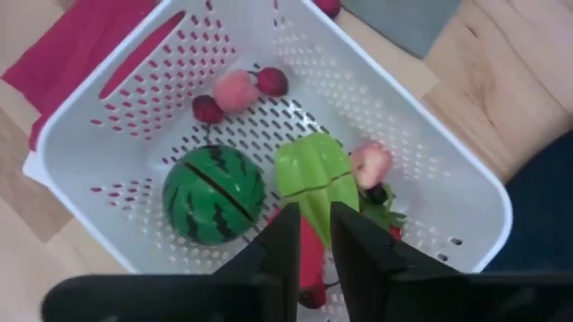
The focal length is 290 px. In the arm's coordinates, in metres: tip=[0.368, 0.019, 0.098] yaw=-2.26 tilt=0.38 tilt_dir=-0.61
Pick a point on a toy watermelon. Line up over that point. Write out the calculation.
Toy watermelon: pixel (213, 193)
Going straight down, the gripper lands at: (309, 196)
Gap right in the picture ≈ -0.056 m
Gap up in the picture ≈ 0.002 m
Picture right, in the arm's axes = (cos(yaw), sin(yaw)) = (cos(-2.26), sin(-2.26)) = (-0.636, -0.772)
Picture up, in the arm's axes = (-sin(yaw), cos(yaw)) = (0.772, -0.636)
Move = gap right × picture right + gap up × picture up = -0.056 × (-0.636, -0.772) + 0.002 × (0.772, -0.636) = (0.037, 0.042) m
New position = tip + move = (0.368, 0.019) + (0.037, 0.042) = (0.405, 0.061) m
Distance to move = √(0.037² + 0.042²) = 0.056 m
Lined up before the move (within 0.02 m)? 0.056 ≥ 0.02, so no
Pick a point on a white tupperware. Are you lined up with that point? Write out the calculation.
White tupperware: pixel (429, 153)
Going straight down, the gripper lands at: (309, 196)
Gap right in the picture ≈ 0.066 m
Gap up in the picture ≈ 0.025 m
Picture right, in the arm's axes = (cos(yaw), sin(yaw)) = (cos(-2.26), sin(-2.26)) = (-0.636, -0.772)
Picture up, in the arm's axes = (-sin(yaw), cos(yaw)) = (0.772, -0.636)
Move = gap right × picture right + gap up × picture up = 0.066 × (-0.636, -0.772) + 0.025 × (0.772, -0.636) = (-0.023, -0.067) m
New position = tip + move = (0.368, 0.019) + (-0.023, -0.067) = (0.345, -0.048) m
Distance to move = √((-0.023)² + (-0.067)²) = 0.071 m
Lined up (within 0.02 m)? 0.071 ≥ 0.02, so no
